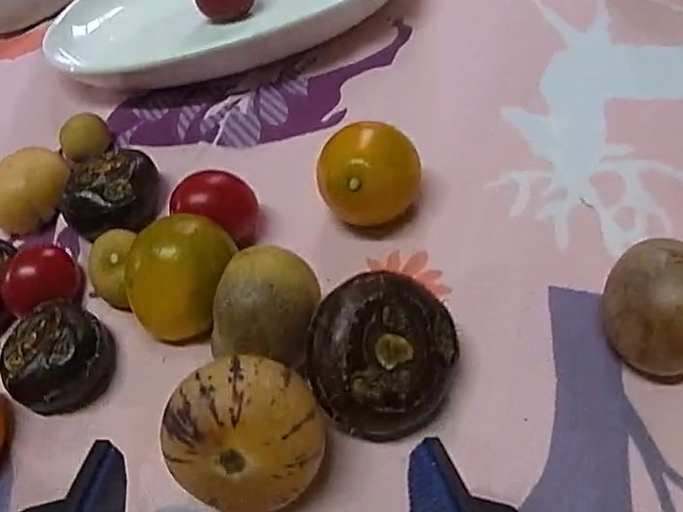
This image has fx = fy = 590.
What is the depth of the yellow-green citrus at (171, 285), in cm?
19.4
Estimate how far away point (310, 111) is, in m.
0.268
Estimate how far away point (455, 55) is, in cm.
27.4
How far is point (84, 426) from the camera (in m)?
0.190
